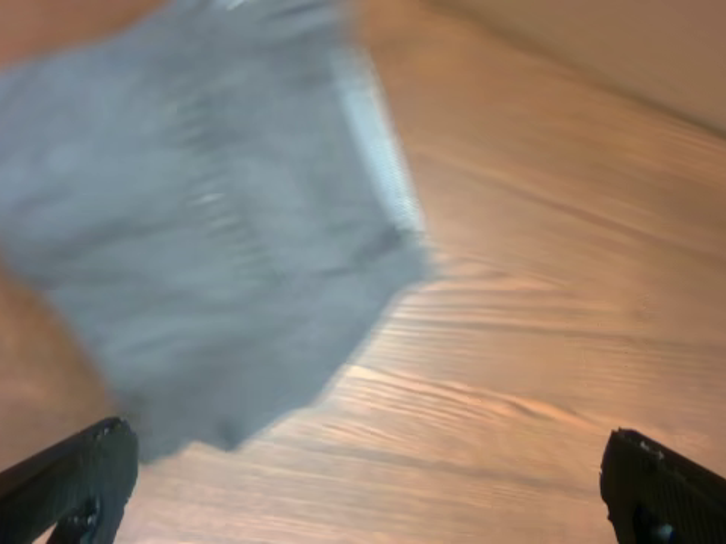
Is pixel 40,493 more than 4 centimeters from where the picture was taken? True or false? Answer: true
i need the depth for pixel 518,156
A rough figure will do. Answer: 51 centimeters
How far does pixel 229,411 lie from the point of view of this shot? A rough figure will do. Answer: 32 centimeters
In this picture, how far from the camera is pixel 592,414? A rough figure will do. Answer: 51 centimeters
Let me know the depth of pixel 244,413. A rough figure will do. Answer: 33 centimeters
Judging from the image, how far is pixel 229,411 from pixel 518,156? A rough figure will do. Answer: 38 centimeters
